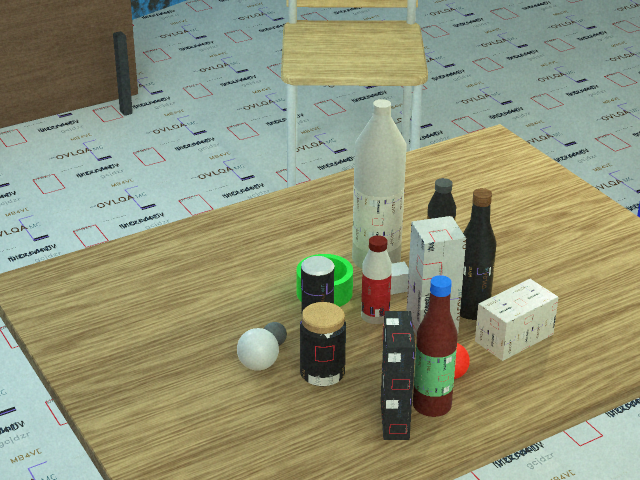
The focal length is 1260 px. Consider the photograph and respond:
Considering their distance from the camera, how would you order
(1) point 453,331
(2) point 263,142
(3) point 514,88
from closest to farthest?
1. (1) point 453,331
2. (2) point 263,142
3. (3) point 514,88

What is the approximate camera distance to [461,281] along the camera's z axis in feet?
6.649

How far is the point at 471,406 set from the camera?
193.8 centimetres

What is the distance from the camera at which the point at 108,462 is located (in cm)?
183.1

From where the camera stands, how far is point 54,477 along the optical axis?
9.799 feet

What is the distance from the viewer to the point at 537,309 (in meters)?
2.025

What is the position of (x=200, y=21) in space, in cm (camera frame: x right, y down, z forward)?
(-49.1, -89.8, 519.2)

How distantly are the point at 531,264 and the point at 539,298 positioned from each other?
22.5 cm

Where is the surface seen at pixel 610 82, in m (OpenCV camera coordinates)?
(1.092, -0.592, 4.749)

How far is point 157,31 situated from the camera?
510.7 centimetres

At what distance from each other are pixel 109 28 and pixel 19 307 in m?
2.468

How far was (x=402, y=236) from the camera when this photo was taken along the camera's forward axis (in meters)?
2.333

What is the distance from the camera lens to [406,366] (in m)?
1.797

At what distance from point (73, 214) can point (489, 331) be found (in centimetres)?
219.9

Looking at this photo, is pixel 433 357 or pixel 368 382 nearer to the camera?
pixel 433 357

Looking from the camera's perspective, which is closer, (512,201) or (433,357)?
(433,357)

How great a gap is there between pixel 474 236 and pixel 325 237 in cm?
37.4
